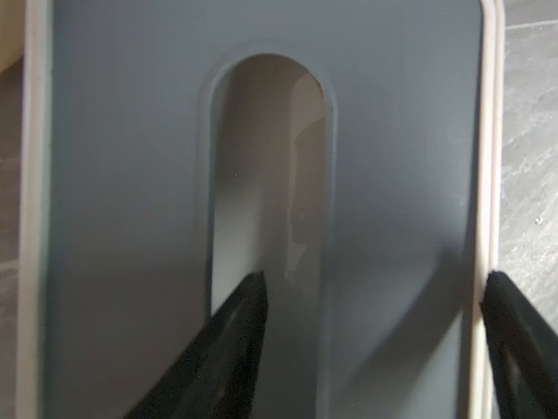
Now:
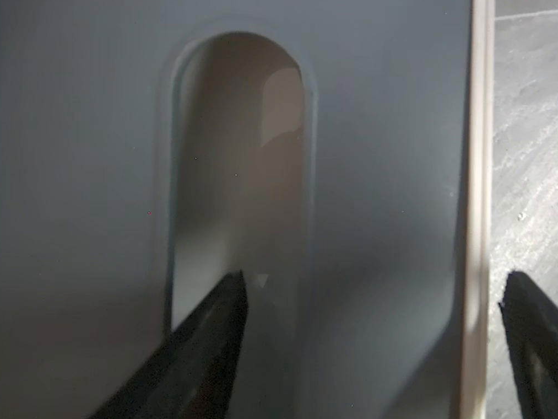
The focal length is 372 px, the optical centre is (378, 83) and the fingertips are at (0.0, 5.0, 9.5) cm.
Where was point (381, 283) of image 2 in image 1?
[395, 281]
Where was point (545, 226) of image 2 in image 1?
out of view
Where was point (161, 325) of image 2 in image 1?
[203, 299]
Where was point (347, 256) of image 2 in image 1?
[364, 255]
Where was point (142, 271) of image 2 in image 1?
[187, 250]
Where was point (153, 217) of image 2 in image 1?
[195, 206]
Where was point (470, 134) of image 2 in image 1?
[479, 149]
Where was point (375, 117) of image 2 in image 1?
[391, 131]
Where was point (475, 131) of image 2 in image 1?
[484, 146]
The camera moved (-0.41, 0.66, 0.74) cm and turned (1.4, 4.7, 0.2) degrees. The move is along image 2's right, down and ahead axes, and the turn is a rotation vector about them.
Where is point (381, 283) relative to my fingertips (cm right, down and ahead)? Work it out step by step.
Same point in image 1: (395, 281)
Lens distortion: small
Corrected for the turn = (395, 281) rotated by (-1.4, -4.7, -0.2) degrees = (365, 293)
Shift in x = 365 - 381 = -16 px
Pixels from centre = 365 - 378 = -13 px
Depth = (focal length × move right - pixels from centre × move ahead) / shift = (372 × (-0.41) - (-13) × 0.74) / (-16) = (-152.52 - (-9.62)) / (-16) = -142.9 / (-16) = 8.9 cm
Right of the camera ≈ 0.1 cm
Down from the camera ≈ 4.5 cm
Offset = (right, down, depth) - fingertips = (0.1, 4.5, 8.9) - (0.0, 5.0, 9.5) = (0.1, -0.5, -0.6) cm
Between the fingers? yes
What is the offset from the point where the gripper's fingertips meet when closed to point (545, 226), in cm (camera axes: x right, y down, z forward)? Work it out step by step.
Same point in image 1: out of view, so can't triangulate
Depth ≈ 15.8 cm
Right of the camera ≈ 7.1 cm
Down from the camera ≈ 5.7 cm
Offset = (right, down, depth) - fingertips = (7.1, 5.7, 15.8) - (0.0, 5.0, 9.5) = (7.1, 0.7, 6.3) cm
Between the fingers? no
